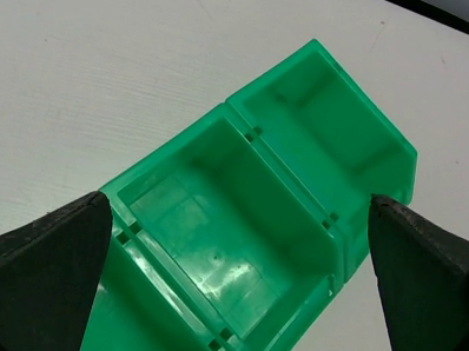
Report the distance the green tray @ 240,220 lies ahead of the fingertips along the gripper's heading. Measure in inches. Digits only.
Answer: 5.1
